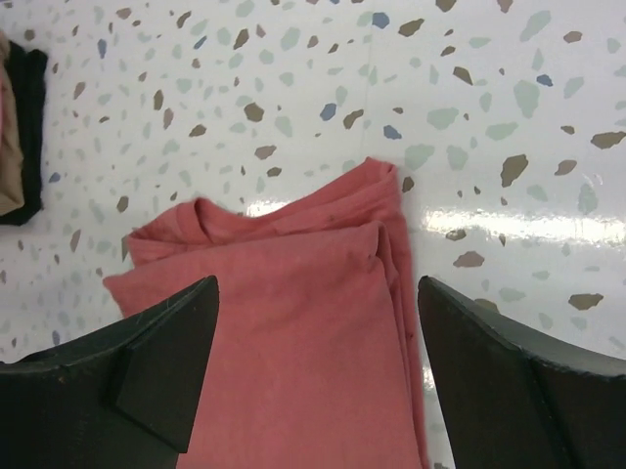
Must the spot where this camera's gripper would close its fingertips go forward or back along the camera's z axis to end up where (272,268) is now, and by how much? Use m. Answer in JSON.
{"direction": "forward", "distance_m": 0.143}

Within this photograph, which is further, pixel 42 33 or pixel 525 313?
pixel 42 33

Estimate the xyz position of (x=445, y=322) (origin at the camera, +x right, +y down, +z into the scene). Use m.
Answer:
(0.038, 0.025, 0.116)

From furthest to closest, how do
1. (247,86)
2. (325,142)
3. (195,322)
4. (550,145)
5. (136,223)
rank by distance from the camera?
(136,223) > (247,86) > (325,142) > (550,145) > (195,322)

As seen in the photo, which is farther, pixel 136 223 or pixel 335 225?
pixel 136 223

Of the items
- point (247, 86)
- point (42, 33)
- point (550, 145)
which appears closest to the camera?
point (550, 145)

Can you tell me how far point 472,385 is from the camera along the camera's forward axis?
0.311 feet

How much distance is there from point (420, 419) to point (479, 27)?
292 millimetres

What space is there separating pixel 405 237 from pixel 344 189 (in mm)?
62

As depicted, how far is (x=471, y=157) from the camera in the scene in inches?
10.97

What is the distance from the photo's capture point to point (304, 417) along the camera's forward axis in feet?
1.046

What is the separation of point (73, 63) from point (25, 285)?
0.865 feet

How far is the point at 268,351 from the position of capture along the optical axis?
0.319 m

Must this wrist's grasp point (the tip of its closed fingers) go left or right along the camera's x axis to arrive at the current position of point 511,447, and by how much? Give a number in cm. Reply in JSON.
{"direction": "right", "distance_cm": 4.0}

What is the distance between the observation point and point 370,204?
0.932 ft

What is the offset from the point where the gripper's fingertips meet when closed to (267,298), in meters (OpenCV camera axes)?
(-0.040, 0.027, 0.151)

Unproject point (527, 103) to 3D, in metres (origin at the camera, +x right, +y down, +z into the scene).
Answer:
(0.144, -0.096, 0.266)

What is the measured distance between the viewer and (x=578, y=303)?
10.04 inches

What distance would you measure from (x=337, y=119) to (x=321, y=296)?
0.144 meters

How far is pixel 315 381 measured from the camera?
313 millimetres

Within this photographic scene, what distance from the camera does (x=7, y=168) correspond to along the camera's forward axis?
41.3cm

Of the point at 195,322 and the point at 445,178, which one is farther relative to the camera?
the point at 445,178

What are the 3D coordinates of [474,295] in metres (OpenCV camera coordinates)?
(0.111, 0.040, 0.278)

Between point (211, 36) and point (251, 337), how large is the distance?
27.9 cm

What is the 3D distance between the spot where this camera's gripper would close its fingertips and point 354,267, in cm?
13.2

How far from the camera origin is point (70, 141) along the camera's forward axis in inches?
16.72

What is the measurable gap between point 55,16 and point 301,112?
13.42 inches
